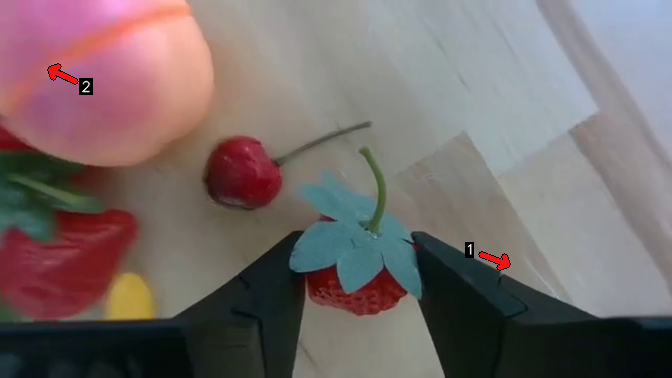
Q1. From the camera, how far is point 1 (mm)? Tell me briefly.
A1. 121 mm, roughly.

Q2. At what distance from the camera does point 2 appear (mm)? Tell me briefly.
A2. I'd estimate 71 mm.

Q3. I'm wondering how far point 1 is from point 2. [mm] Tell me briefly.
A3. It's about 141 mm.

